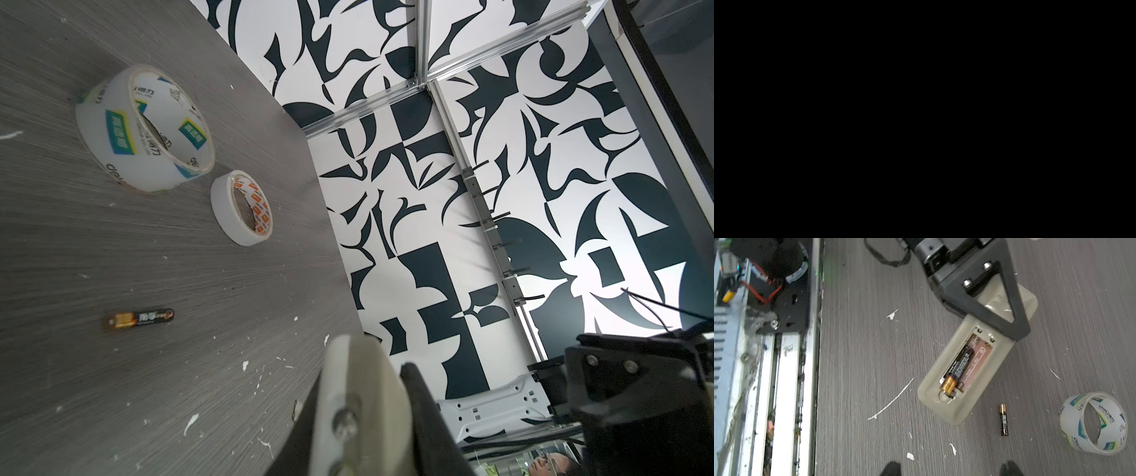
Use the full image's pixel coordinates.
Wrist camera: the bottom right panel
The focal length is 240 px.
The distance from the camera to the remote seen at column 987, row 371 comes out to 0.210 metres.
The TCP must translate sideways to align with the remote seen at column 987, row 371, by 0.032 metres right.
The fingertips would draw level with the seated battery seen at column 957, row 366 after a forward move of 0.114 metres.
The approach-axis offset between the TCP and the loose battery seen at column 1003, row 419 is 0.213 metres.
